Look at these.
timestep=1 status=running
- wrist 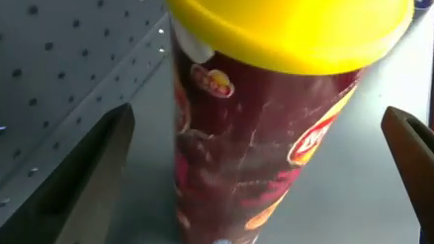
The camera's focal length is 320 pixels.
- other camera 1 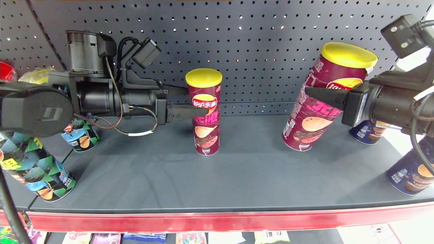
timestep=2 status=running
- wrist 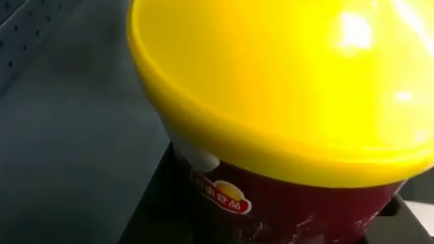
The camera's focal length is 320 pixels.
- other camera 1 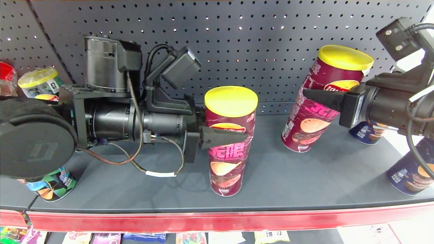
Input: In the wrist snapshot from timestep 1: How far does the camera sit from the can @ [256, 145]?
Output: The range from the camera to the can @ [256, 145] is 10 centimeters.
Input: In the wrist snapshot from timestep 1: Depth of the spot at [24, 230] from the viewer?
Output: The range from the camera to the spot at [24, 230] is 7 centimeters.
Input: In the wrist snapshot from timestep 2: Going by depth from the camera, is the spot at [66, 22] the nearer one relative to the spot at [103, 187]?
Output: no
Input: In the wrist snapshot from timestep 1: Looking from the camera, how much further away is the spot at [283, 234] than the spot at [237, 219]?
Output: Along the depth axis, the spot at [283, 234] lies beyond the spot at [237, 219] by 8 centimeters.
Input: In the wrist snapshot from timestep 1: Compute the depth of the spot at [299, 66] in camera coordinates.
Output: The camera sees the spot at [299, 66] at a depth of 7 centimeters.
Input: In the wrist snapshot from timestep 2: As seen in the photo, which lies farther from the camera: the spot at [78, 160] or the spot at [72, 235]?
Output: Between the spot at [78, 160] and the spot at [72, 235], the greater distance from the camera belongs to the spot at [78, 160].
